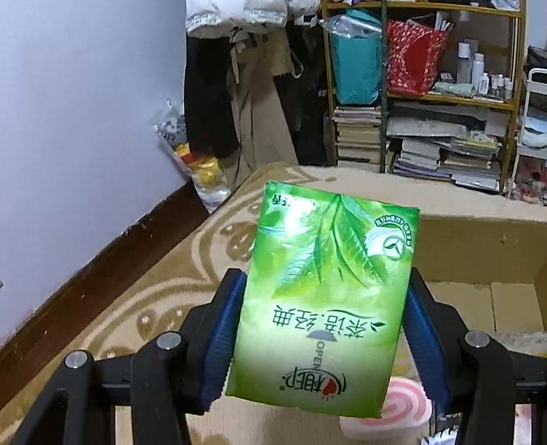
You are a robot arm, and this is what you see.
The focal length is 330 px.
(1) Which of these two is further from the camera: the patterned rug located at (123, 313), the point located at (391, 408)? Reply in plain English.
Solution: The patterned rug is further.
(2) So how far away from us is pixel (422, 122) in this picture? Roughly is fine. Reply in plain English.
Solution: That's 1096 mm.
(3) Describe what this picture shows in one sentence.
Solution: A black gripper holds a shiny green packet above a cluttered room with a patterned carpet, hanging clothes and a shelf full of household items.
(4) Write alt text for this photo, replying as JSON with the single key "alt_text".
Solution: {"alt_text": "A two-fingered black gripper holding a glossy green packet indoors, with a patterned carpet, hanging clothes and a loaded shelf behind it"}
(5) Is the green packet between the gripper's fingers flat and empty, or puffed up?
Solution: Puffed up
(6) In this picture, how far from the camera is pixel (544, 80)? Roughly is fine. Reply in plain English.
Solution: Roughly 713 mm.
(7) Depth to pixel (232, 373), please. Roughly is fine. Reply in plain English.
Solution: Depth: 100 mm.
